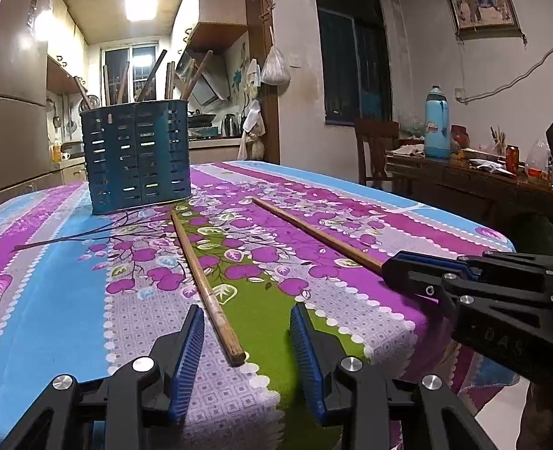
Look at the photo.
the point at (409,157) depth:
1.03 metres
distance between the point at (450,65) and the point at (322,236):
2.36 metres
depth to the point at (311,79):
1.66 metres
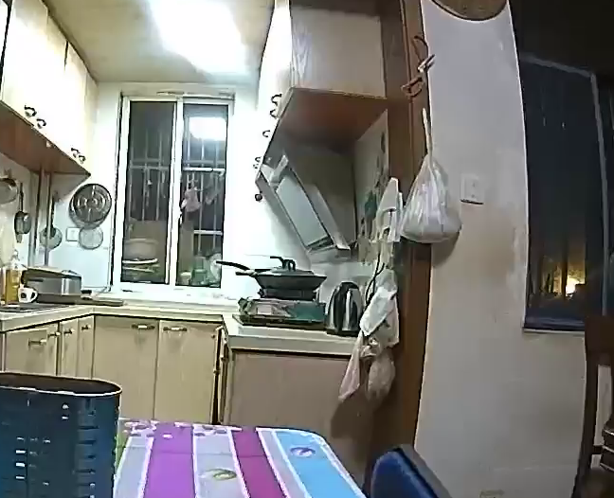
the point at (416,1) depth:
1.82 metres
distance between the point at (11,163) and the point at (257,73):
1.66 metres
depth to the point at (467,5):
1.85 metres
